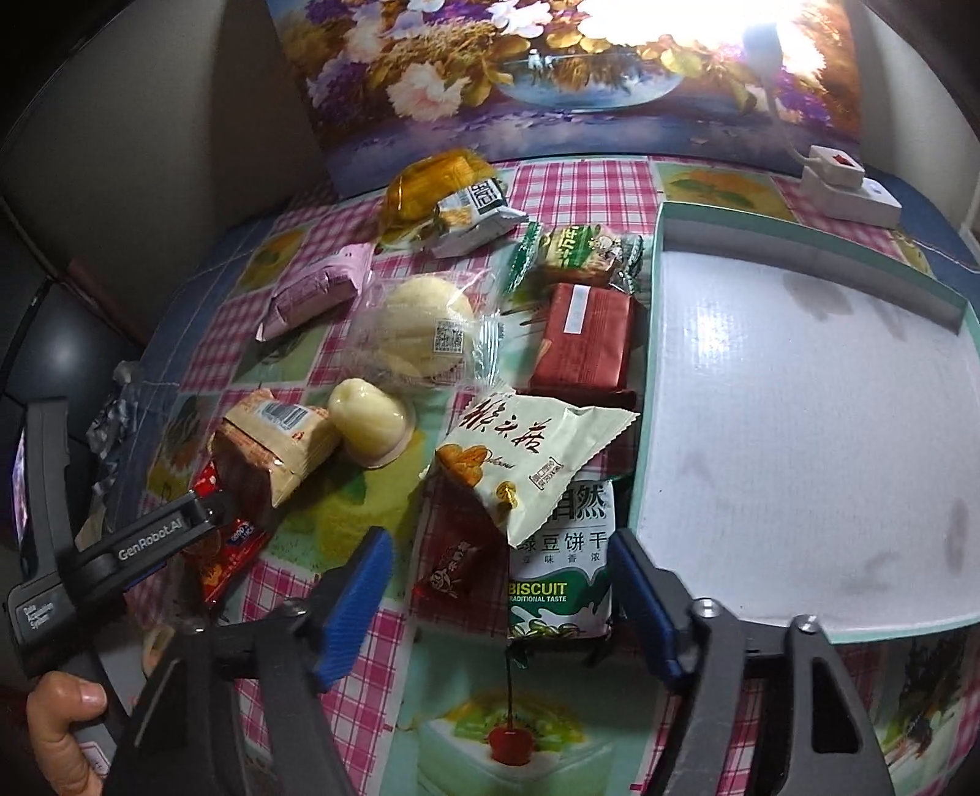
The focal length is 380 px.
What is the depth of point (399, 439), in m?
0.20
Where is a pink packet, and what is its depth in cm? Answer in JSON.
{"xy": [319, 294], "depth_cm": 25.0}
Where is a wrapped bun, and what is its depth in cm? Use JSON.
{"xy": [423, 325], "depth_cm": 18.4}
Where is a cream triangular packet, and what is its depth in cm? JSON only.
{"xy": [527, 454], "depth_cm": 13.9}
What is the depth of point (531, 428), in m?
0.15
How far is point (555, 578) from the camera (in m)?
0.13
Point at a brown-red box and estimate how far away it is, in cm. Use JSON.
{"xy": [585, 337], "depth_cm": 16.8}
